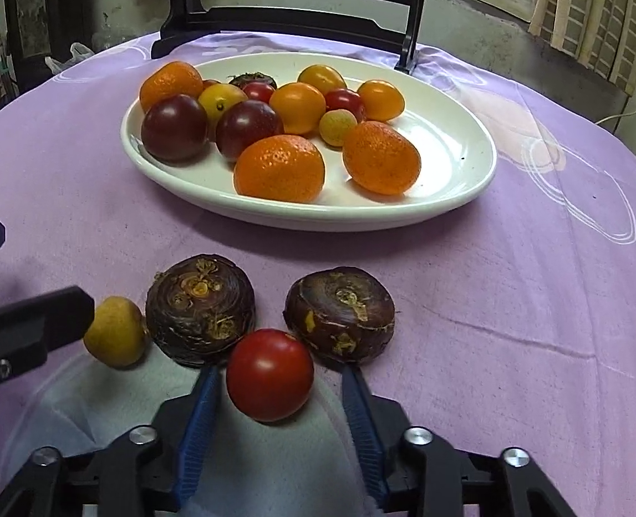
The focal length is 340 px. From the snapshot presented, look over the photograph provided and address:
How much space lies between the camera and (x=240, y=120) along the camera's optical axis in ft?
0.573

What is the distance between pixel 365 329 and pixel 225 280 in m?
0.054

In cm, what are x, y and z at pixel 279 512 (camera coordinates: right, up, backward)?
(-1.1, -8.4, -9.0)

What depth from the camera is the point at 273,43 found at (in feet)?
1.318

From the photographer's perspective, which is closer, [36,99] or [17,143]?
[17,143]

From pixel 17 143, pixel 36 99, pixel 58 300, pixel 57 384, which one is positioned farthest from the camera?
pixel 36 99

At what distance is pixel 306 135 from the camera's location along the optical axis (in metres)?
0.227

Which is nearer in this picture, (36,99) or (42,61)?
(36,99)

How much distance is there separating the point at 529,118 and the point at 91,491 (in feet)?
1.513

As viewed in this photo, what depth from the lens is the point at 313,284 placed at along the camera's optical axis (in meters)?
0.124

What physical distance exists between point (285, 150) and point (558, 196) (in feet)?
0.771

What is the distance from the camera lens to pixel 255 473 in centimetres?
9.9

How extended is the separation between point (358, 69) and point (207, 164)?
19.2 cm

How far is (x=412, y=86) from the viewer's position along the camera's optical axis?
0.275 m

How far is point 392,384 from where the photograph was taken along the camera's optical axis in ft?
0.415

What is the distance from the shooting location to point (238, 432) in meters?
0.108

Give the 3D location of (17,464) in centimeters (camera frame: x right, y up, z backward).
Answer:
(-11.8, -8.0, -7.6)

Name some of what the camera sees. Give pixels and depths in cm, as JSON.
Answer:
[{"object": "red tomato", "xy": [269, 374], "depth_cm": 9.9}]
